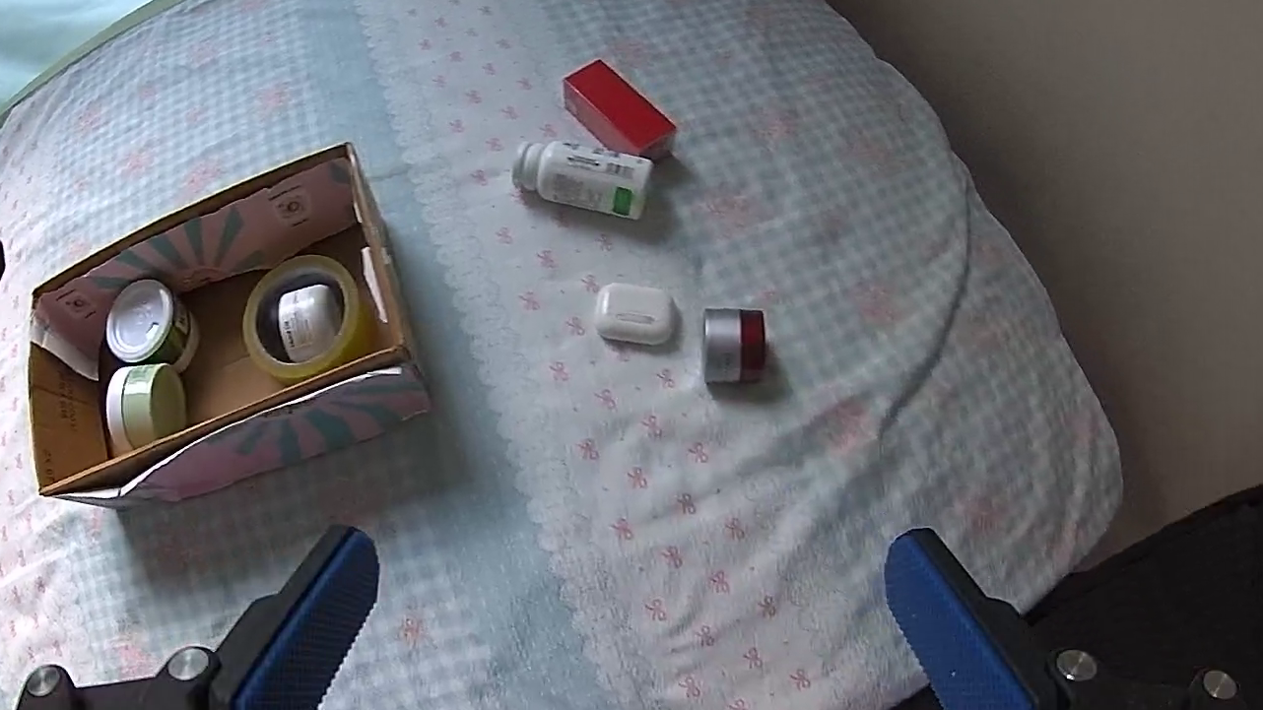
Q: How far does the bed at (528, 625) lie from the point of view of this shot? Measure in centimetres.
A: approximately 36.5 centimetres
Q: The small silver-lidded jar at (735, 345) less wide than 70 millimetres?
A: yes
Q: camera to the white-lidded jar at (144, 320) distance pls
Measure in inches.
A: approximately 13.8 inches
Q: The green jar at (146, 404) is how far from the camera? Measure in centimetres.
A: approximately 32.2 centimetres
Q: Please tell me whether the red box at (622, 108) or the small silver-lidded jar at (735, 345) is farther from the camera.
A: the red box
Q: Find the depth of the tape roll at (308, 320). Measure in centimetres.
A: approximately 36.8 centimetres
